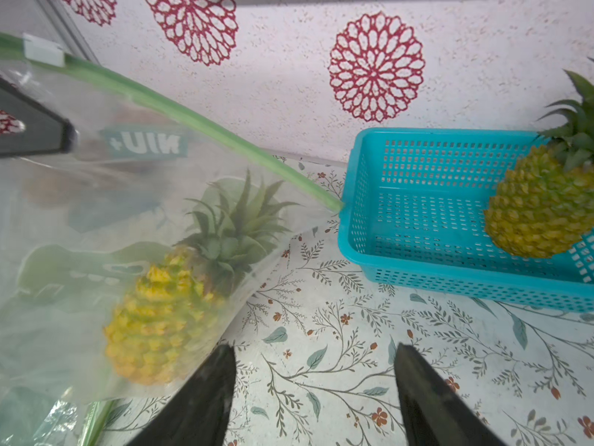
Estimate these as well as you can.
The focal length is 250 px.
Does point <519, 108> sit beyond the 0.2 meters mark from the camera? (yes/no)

yes

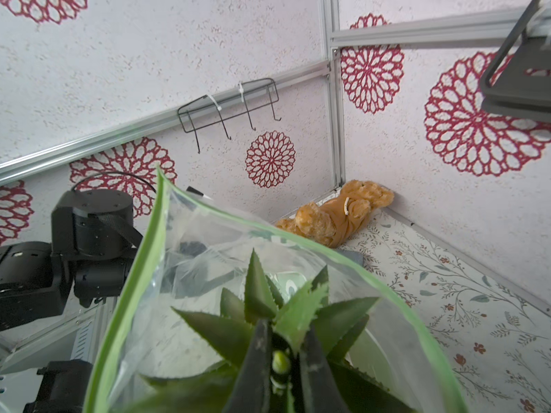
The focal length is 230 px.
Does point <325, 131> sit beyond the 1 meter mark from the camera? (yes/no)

no

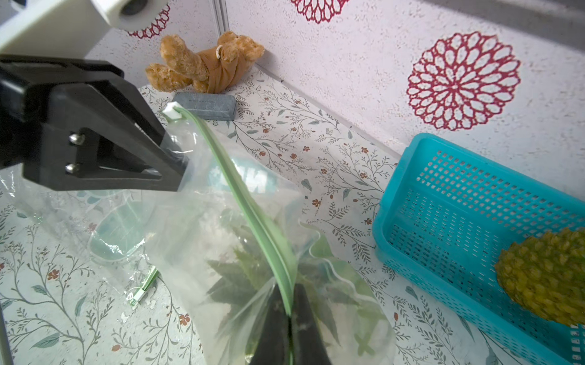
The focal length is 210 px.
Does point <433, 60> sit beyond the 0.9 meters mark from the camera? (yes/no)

no

